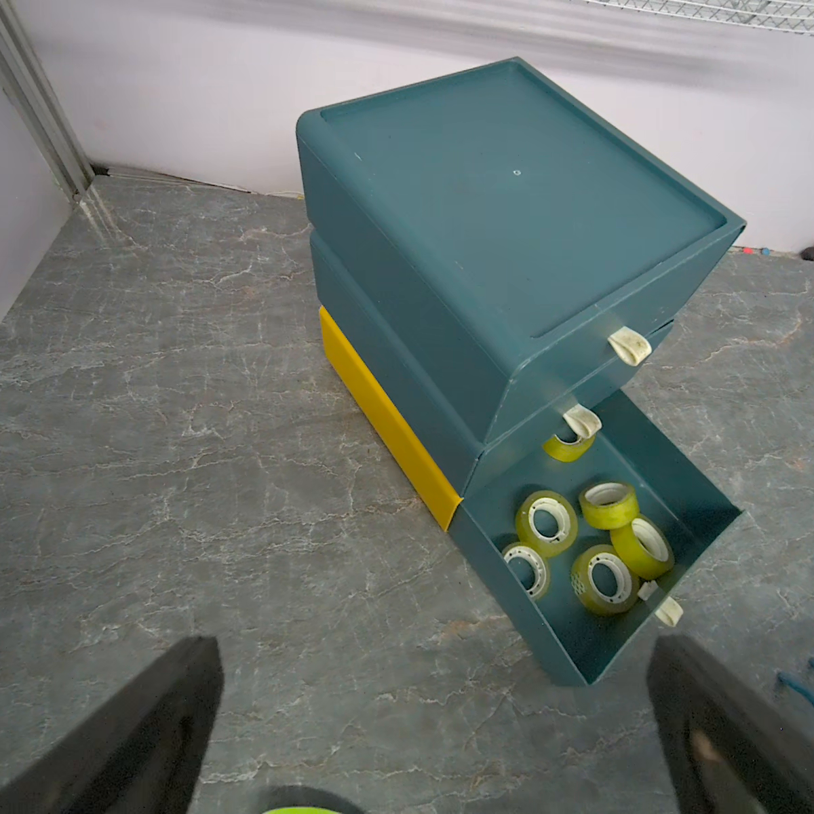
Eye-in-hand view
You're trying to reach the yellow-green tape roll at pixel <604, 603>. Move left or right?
right
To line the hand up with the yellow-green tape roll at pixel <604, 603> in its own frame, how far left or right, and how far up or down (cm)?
14 centimetres to the right and 20 centimetres down
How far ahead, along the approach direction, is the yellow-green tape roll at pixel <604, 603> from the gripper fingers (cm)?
around 19 centimetres
